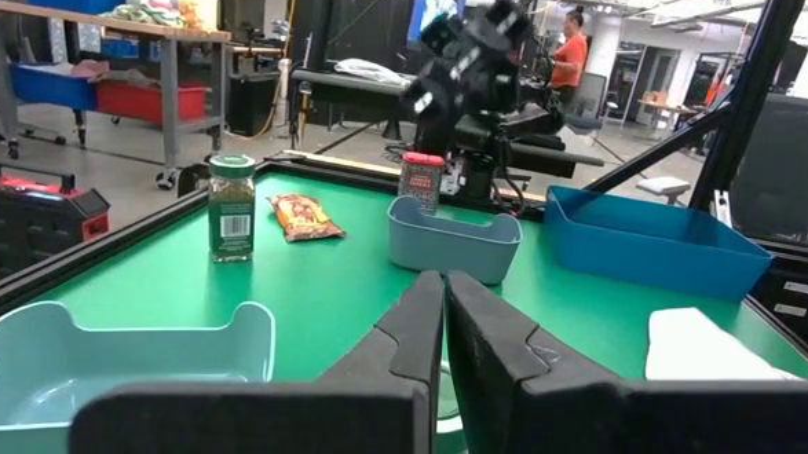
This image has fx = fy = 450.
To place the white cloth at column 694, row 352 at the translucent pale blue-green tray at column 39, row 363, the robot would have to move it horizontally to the left in the image.
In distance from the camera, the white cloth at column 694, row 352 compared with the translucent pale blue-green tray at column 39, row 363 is farther.
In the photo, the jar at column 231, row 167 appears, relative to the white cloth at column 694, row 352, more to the left.
